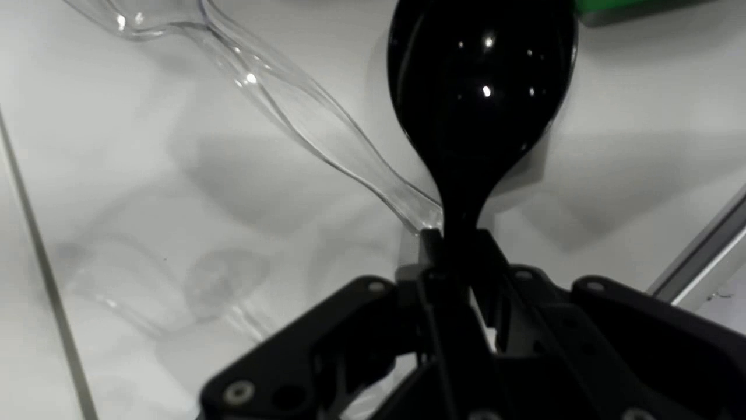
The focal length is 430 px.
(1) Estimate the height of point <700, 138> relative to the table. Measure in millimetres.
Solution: 0 mm
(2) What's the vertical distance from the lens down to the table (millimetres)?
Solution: 201 mm
